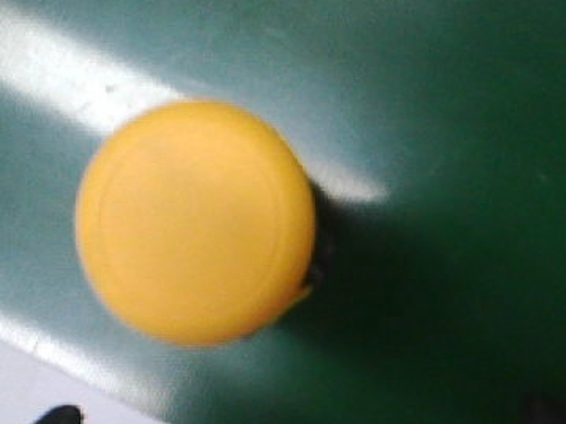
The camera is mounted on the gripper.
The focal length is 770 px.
[request] What's the yellow button @ 196,212's width?
[reply] 3.5 cm
